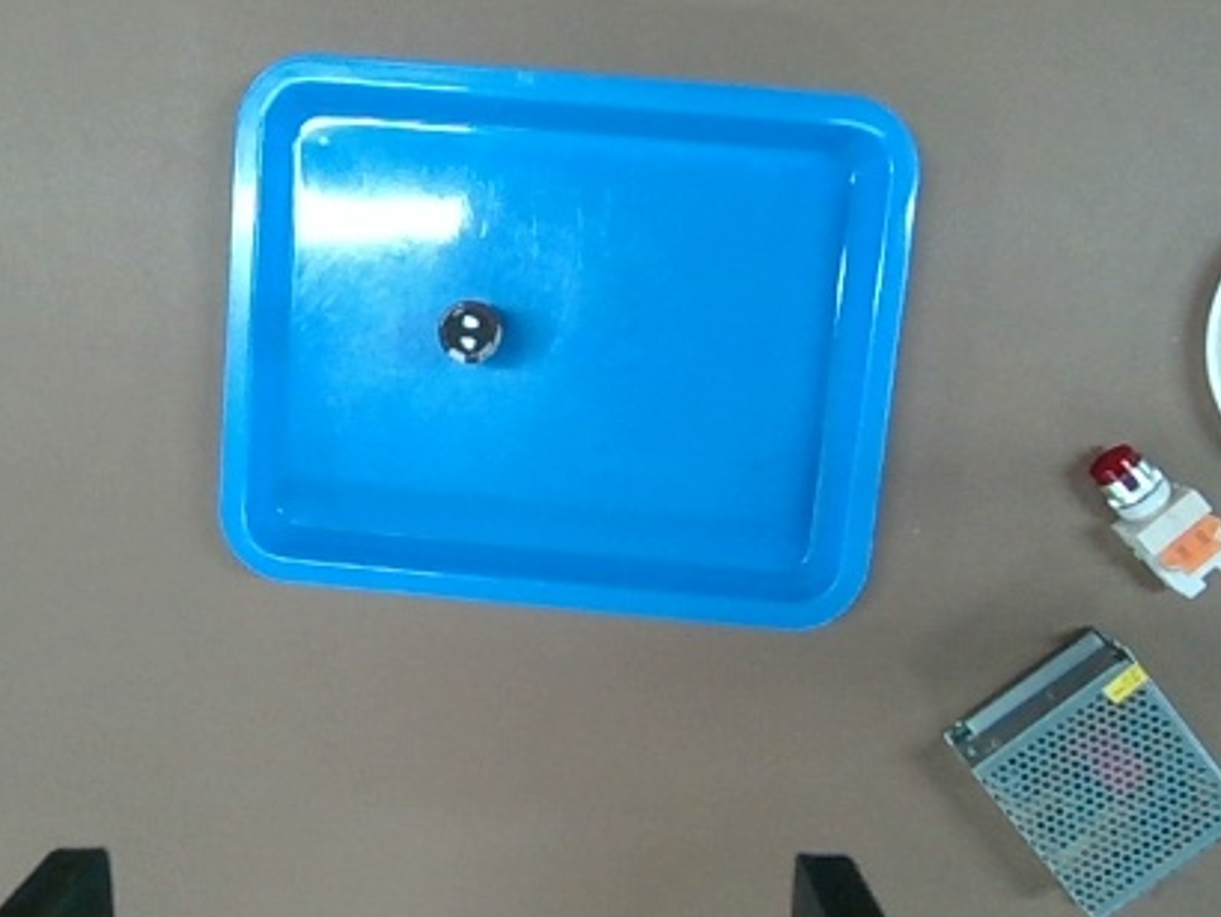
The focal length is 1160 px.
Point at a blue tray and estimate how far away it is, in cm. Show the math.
Pixel: (683, 248)
Edge pixels: (230, 316), (892, 367)
Size in pixels = √((892 − 230)² + (367 − 316)²) = 664 px
Physical size ≈ 33.0 cm
Distance = focal length × physical size ÷ size in pixels = 1160 × 33.0 ÷ 664 = 57.7 cm
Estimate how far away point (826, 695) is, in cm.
62.4
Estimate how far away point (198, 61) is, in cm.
58.7
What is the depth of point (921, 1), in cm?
56.7
